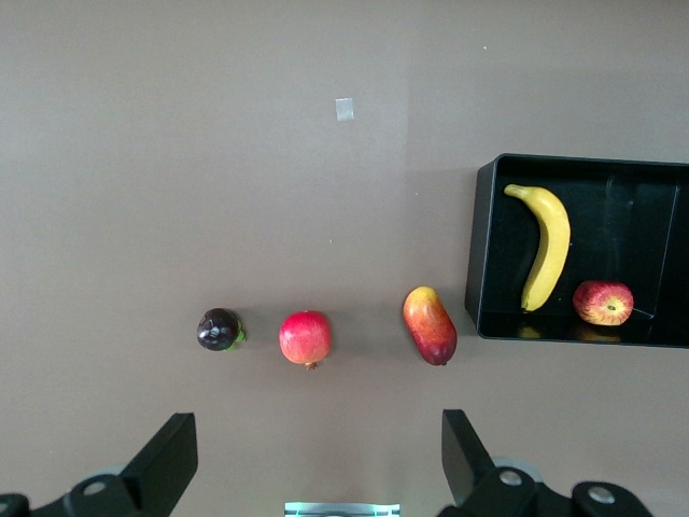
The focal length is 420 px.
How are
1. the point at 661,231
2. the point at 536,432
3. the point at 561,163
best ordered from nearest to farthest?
the point at 561,163 < the point at 661,231 < the point at 536,432

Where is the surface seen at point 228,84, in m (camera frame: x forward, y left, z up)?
(0.590, 0.169, 0.254)

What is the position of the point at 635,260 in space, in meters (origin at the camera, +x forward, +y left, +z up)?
(0.633, -0.441, 0.005)

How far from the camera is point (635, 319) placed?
64.2 cm

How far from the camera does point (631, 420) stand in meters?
0.69

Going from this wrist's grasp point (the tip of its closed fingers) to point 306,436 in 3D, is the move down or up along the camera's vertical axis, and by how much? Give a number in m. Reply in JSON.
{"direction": "down", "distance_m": 0.227}

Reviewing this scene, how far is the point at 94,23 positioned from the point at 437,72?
484mm

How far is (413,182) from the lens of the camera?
24.24 inches

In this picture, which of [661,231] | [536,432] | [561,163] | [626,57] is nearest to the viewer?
[561,163]

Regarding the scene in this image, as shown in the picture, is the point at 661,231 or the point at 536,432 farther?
the point at 536,432

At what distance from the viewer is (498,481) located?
0.338ft

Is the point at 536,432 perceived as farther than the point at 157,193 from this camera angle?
Yes

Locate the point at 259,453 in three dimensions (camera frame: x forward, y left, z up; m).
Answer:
(0.701, 0.148, -0.322)

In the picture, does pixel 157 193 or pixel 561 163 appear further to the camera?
pixel 157 193

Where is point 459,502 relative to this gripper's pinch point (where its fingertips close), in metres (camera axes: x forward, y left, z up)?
(-0.048, -0.042, -0.005)

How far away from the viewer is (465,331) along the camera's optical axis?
0.66m

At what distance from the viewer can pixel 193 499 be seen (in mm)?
718

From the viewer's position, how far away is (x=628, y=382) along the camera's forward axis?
67.4cm

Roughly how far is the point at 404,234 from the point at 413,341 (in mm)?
172

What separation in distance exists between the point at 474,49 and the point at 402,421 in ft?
1.90

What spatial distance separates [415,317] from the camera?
1.978ft

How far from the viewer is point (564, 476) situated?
2.317 ft

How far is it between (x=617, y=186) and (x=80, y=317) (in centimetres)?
84.9

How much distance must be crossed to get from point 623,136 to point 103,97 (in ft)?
2.48

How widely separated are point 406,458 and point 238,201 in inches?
19.74

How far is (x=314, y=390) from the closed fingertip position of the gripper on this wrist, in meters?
0.54

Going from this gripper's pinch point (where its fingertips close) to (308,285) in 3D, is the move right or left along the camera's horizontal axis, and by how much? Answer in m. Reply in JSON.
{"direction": "left", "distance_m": 0.050}
